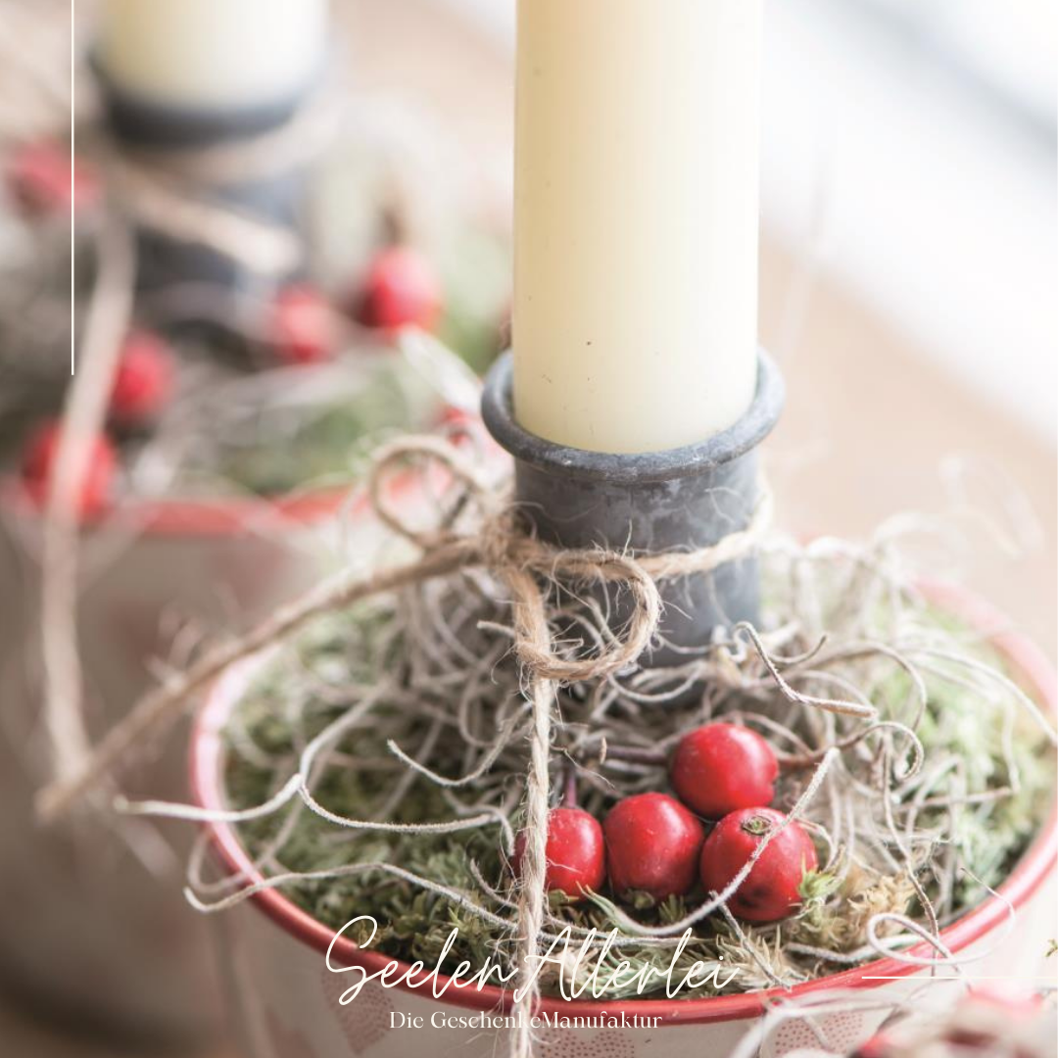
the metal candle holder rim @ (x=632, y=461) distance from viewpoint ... 8 inches
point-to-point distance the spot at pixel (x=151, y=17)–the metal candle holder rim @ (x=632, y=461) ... 5 inches
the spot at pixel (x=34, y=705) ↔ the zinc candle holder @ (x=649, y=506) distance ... 5 inches
